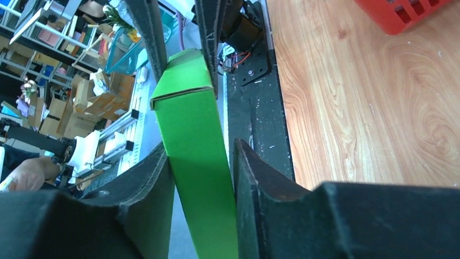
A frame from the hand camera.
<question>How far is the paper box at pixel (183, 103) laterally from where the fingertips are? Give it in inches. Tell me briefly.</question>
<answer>Something like 0.1 inches left.</answer>
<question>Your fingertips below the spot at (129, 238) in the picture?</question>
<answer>No.</answer>
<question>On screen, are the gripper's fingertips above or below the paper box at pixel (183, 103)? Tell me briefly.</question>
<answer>The gripper's fingertips appear below the paper box at pixel (183, 103) in the 2D image.</answer>
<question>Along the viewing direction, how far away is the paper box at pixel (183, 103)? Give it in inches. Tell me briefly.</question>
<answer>Roughly 4.1 inches.</answer>
